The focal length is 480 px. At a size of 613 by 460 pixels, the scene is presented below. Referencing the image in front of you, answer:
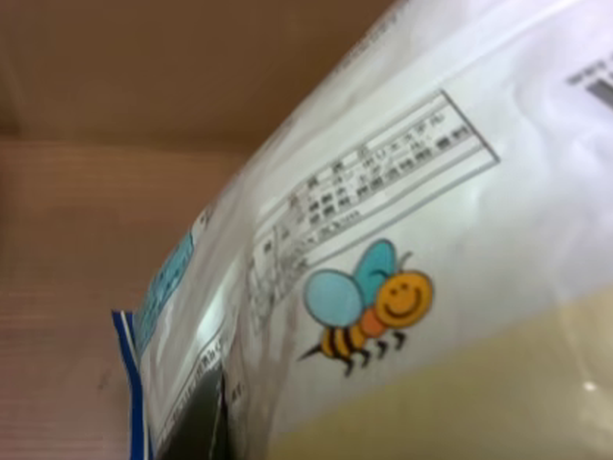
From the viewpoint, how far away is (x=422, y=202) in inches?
3.19

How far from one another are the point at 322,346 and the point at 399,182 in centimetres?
3.1

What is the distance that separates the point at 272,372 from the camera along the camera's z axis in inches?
3.30

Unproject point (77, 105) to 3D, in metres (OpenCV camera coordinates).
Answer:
(-0.169, -0.093, 0.331)

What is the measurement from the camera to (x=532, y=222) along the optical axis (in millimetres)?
73

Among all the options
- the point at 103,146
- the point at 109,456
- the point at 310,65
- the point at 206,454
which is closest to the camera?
the point at 206,454

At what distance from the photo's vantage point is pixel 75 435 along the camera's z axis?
0.24 metres

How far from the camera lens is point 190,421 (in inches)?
2.78

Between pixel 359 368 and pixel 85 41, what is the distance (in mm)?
302

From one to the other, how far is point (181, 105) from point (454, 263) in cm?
30.9

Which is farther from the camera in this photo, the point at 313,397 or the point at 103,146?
the point at 103,146

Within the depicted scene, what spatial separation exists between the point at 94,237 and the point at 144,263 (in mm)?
41

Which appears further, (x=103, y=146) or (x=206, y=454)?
(x=103, y=146)

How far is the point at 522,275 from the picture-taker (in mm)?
71

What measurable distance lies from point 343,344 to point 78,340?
24.5cm

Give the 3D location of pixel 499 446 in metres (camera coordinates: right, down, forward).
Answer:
(0.025, 0.029, 0.068)

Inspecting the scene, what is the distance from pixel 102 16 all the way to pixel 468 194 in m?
0.28

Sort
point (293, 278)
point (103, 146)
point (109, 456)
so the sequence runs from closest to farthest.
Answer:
point (293, 278), point (109, 456), point (103, 146)

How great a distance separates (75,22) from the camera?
28.2 centimetres

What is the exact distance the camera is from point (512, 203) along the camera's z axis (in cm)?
7.5

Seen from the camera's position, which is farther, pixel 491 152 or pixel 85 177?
pixel 85 177

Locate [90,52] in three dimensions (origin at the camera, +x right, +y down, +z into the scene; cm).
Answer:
(-14.4, -11.9, 29.9)

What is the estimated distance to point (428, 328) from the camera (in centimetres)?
7.4
